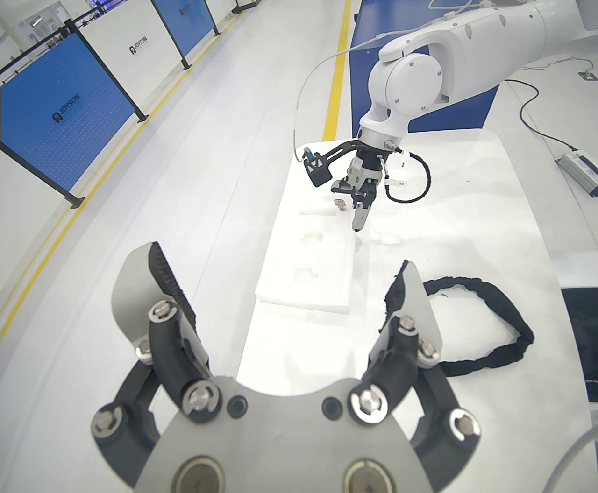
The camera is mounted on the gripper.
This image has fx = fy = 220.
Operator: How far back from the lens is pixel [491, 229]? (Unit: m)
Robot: 0.461 m
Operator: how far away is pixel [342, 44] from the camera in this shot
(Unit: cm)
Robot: 254.0 cm
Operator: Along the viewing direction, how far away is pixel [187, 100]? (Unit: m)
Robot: 2.859 m
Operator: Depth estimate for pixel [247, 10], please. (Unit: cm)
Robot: 465.9 cm
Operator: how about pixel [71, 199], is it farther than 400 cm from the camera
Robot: no
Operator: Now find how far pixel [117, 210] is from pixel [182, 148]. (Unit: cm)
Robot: 85.9 cm
